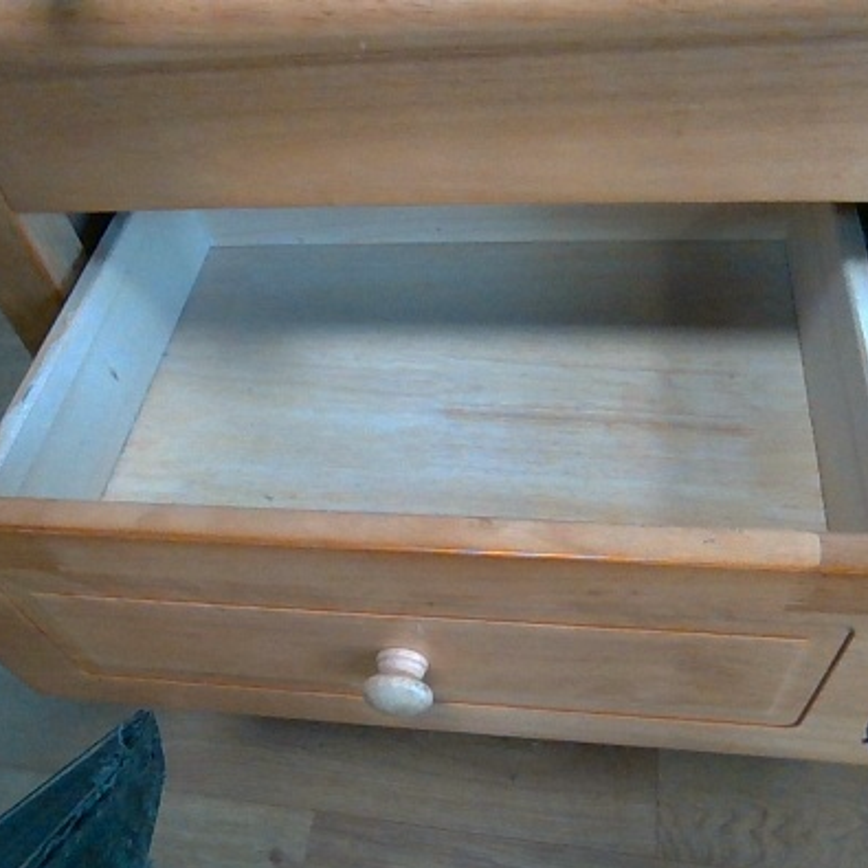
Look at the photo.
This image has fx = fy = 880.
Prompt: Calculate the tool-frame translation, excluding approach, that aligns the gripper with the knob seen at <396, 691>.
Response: Left 21 millimetres, then down 127 millimetres.

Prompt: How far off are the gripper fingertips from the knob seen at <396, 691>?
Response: About 205 millimetres.

